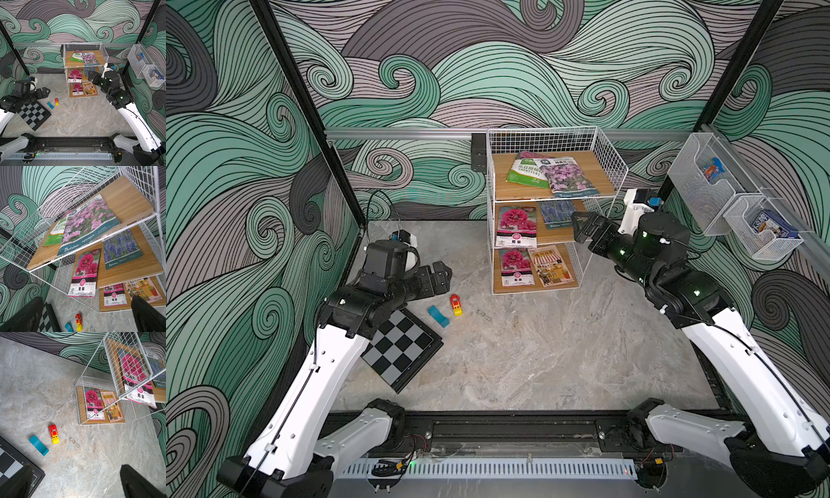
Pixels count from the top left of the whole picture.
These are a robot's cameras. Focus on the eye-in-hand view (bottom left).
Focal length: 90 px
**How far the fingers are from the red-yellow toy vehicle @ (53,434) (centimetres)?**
28.6 centimetres

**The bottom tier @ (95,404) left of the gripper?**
no

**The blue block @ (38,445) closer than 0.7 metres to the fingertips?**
yes

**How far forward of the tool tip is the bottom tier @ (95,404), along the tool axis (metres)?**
0.419 metres

